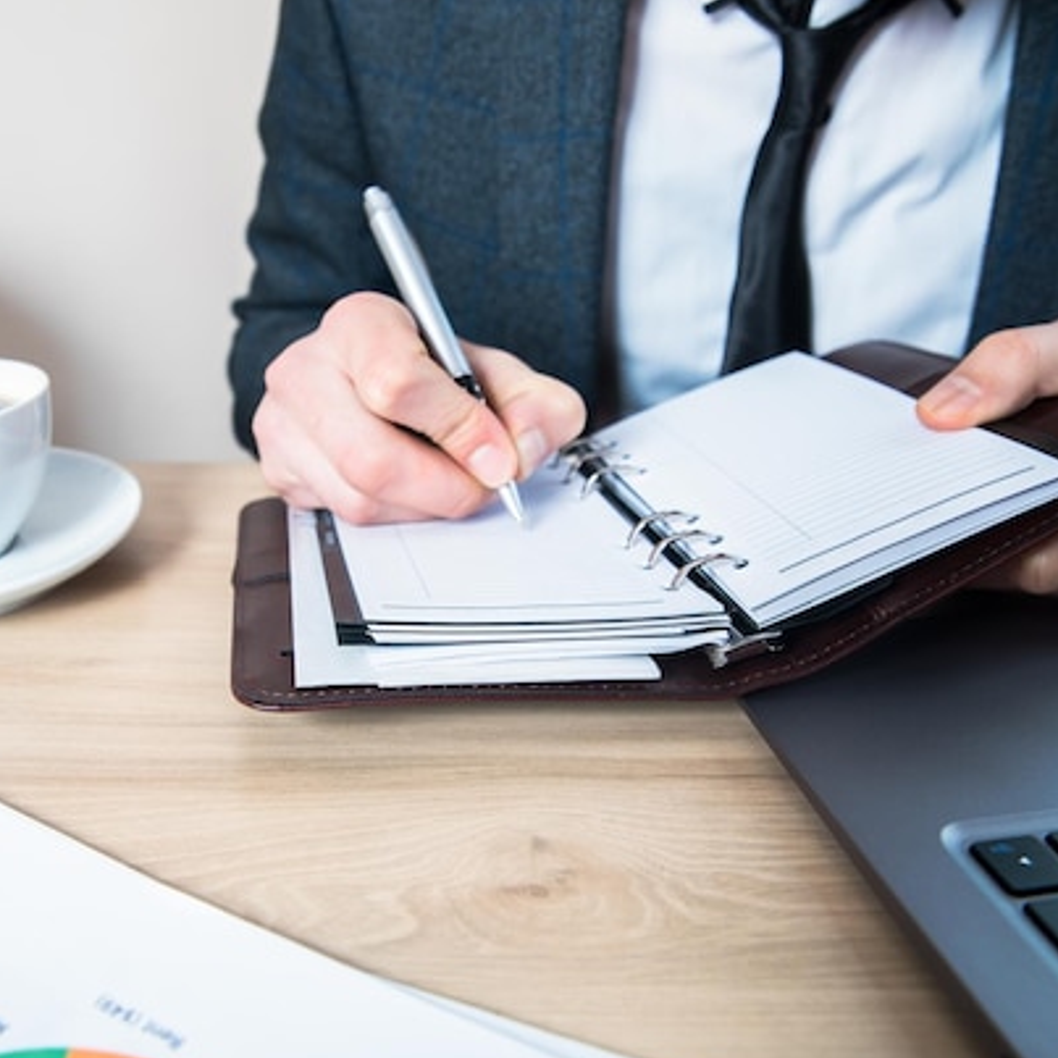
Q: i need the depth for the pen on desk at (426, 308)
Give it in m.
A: 0.460 m from the camera.
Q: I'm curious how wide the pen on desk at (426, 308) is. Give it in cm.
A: About 1.0 cm.
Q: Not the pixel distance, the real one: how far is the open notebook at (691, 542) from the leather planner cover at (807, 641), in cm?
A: About 4.3 cm, straight-line.
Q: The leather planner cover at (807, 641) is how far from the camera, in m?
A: 0.364 m.
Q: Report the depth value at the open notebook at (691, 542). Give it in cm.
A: Around 38.6 cm.
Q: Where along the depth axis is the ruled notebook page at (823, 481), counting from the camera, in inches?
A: Approximately 15.4 in.
